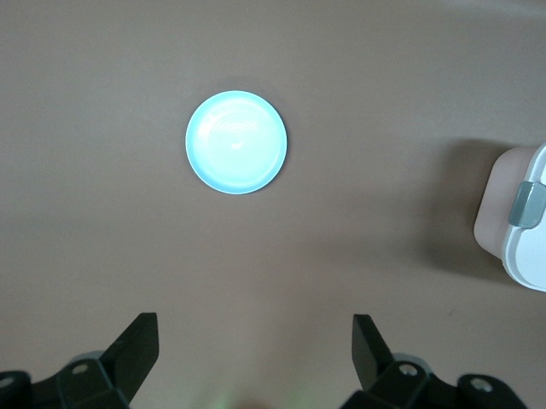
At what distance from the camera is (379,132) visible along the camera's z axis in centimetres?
60.1

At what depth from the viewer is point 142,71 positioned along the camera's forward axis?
0.602 m

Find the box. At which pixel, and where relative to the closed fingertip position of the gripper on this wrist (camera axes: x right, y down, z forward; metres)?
(522, 223), offset (0.360, -0.040, 0.300)

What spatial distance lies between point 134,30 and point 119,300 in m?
0.526

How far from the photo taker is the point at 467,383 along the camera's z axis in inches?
3.80

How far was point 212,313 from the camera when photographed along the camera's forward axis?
67.8 centimetres

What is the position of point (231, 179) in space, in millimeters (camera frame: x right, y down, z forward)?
(-83, -54, 623)

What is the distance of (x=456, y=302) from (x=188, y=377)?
57.7 cm

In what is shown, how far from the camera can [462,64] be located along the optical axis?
57.5cm

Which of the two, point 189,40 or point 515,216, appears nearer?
point 515,216

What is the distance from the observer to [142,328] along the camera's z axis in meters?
0.134

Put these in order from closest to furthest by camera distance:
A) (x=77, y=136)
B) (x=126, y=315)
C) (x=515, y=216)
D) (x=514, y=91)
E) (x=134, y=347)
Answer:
(x=134, y=347), (x=515, y=216), (x=514, y=91), (x=77, y=136), (x=126, y=315)

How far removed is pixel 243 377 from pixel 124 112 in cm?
58.6

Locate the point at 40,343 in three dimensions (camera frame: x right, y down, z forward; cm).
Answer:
(-50.8, 29.4, 70.9)

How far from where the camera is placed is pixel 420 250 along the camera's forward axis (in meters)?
0.634

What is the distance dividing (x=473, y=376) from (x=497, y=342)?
2.340ft

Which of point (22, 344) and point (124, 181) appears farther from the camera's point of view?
point (22, 344)

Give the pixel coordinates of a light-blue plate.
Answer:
(236,143)

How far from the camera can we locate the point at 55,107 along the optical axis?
62.2cm
